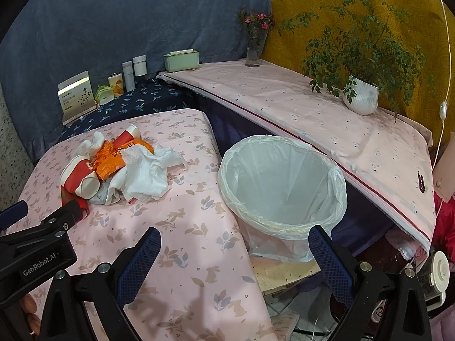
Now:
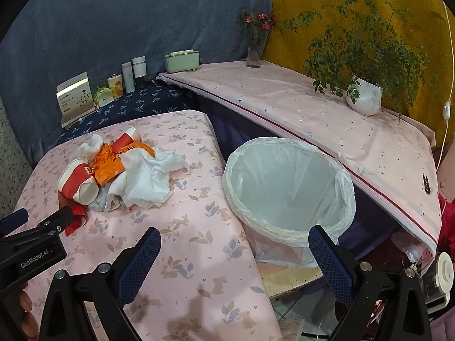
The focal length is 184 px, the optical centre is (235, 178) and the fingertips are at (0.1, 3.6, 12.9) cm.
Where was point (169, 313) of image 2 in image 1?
[164, 301]
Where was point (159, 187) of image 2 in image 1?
[158, 182]
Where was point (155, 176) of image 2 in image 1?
[154, 171]
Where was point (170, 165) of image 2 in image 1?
[168, 161]
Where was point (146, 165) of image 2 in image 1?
[146, 161]
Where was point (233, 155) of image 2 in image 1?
[229, 152]
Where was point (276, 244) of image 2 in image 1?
[268, 236]
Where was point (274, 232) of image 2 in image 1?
[266, 225]
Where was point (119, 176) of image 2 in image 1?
[119, 171]
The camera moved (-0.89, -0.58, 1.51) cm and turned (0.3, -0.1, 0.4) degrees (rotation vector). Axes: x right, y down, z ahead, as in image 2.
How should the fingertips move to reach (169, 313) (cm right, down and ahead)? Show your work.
In image 1: (164, 301)
Lens distortion: too large to triangulate
Depth by eye ≈ 16.6 cm
Right of the camera ≈ -8.0 cm
Down from the camera ≈ 16.4 cm
From the fingertips = (right, down, depth) - fingertips = (-8.0, 16.4, 16.6) - (0.1, 3.6, 12.9) = (-8.1, 12.8, 3.7) cm
Is that point where the fingertips would close? no
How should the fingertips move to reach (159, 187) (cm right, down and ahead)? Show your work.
In image 1: (158, 182)
Lens distortion: small
With the camera's turn undone = (158, 182) rotated by (-0.3, 0.1, -0.4) degrees = (158, 183)
Shift in y = 183 - 187 = -4 px, too small to triangulate
Depth by eye ≈ 28.7 cm
Right of the camera ≈ -12.7 cm
Down from the camera ≈ 1.6 cm
From the fingertips = (right, down, depth) - fingertips = (-12.7, 1.6, 28.7) - (0.1, 3.6, 12.9) = (-12.8, -2.0, 15.8) cm
Is that point where the fingertips would close? no
